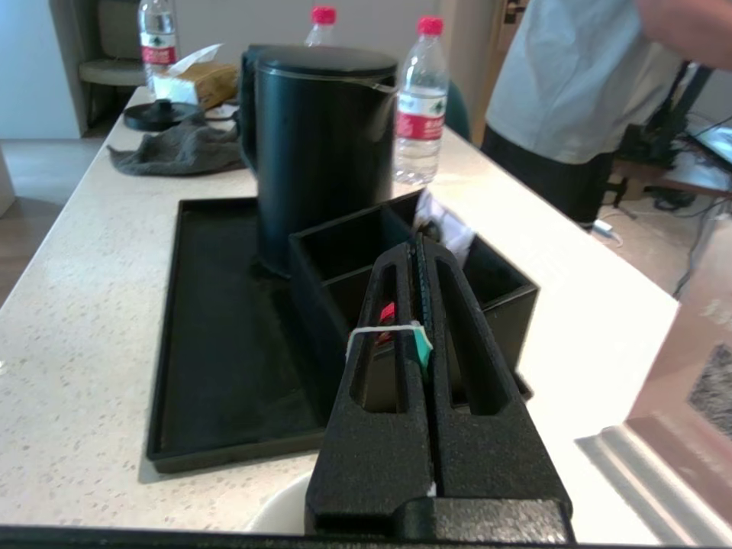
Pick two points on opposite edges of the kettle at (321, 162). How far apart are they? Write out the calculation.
True size ≈ 14.0 cm
Endpoints: (244, 160), (391, 164)
Size in pixels = √((391 - 244)² + (164 - 160)²) = 147 px
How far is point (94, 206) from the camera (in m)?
0.569
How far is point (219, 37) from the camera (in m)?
1.893
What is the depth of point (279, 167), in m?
0.411
